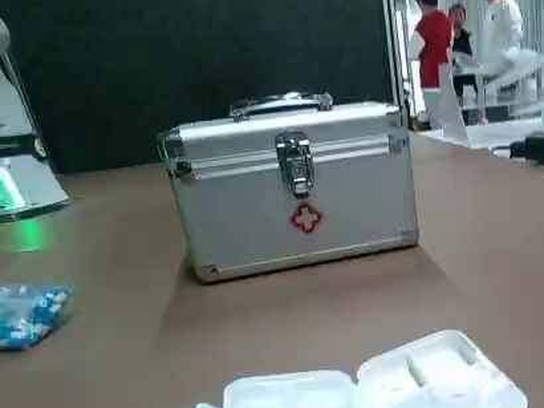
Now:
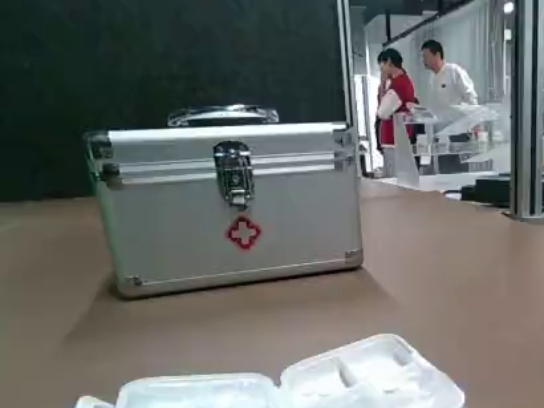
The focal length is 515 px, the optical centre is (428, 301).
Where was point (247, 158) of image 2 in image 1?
[306, 147]
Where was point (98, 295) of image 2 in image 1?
[180, 280]
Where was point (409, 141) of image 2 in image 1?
[455, 92]
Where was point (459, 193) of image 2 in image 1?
[509, 149]
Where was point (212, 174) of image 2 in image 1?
[275, 165]
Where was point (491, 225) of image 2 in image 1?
[542, 189]
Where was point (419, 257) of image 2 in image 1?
[473, 230]
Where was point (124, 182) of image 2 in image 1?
[196, 178]
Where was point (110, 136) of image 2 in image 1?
[181, 134]
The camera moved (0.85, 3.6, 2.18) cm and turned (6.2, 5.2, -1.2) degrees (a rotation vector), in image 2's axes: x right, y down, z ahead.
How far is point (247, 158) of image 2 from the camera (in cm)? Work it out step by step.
Same point in image 1: (306, 147)
Lens distortion: small
Without the rotation = (306, 147) rotated by (-6.2, -5.2, 1.2) degrees = (262, 200)
Parallax in y = 200 - 158 = 42 px
Pixels from centre = 200 - 301 = -101 px
Depth = (focal length * move down - pixels from centre * move ahead) / parallax = (515 * 3.6 - (-101) * 2.18) / 42 = (1854 - (-220.18)) / 42 = 2074.18 / 42 = 49.4 cm
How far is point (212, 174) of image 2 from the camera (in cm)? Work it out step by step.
Same point in image 1: (275, 165)
Lens distortion: small
Without the rotation = (275, 165) rotated by (-6.2, -5.2, 1.2) degrees = (229, 216)
Parallax in y = 216 - 174 = 42 px
Pixels from centre = 216 - 301 = -85 px
Depth = (focal length * move down - pixels from centre * move ahead) / parallax = (515 * 3.6 - (-85) * 2.18) / 42 = (1854 - (-185.3)) / 42 = 2039.3 / 42 = 48.6 cm
